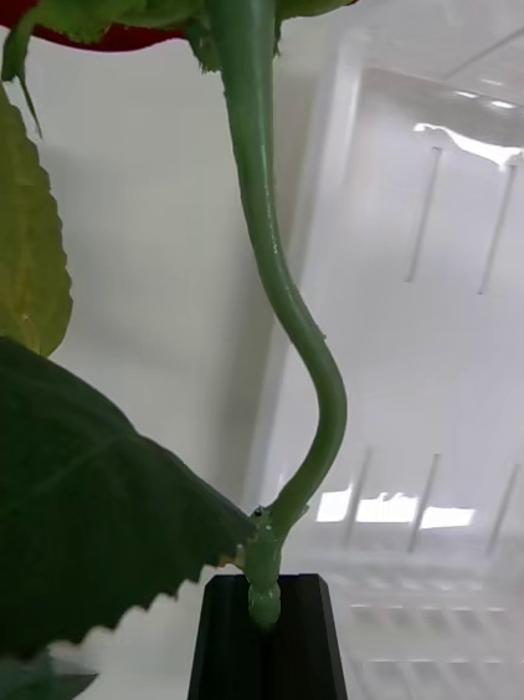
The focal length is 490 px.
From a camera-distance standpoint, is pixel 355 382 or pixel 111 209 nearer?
pixel 111 209

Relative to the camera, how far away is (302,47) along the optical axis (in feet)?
0.812

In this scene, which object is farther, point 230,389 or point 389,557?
point 389,557

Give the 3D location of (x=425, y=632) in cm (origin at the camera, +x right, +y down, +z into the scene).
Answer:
(10.8, 18.6, 32.2)

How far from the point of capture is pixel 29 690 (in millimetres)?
278

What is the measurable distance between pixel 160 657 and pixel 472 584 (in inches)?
8.72

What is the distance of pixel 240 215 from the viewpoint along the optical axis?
0.866 ft

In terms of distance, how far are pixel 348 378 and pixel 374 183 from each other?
112 millimetres

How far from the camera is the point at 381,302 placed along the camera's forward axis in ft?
0.935

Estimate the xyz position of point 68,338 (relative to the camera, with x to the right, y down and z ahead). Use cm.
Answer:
(-10.6, -0.6, 26.6)

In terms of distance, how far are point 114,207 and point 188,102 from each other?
65 mm

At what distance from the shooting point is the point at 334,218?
0.248m

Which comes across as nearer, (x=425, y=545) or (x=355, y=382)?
(x=355, y=382)

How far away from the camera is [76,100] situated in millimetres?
238

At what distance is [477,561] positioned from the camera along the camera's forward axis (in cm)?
34.2

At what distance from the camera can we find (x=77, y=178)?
0.247m

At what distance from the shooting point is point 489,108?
0.263m

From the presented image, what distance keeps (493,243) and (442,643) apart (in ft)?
0.837

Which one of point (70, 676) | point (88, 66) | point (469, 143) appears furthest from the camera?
point (70, 676)

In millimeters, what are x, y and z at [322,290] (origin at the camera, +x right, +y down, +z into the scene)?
(34, -34, 278)

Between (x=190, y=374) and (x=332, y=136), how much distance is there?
14.9 cm

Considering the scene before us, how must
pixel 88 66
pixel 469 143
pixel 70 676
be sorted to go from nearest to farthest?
1. pixel 88 66
2. pixel 469 143
3. pixel 70 676

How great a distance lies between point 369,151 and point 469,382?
0.502ft
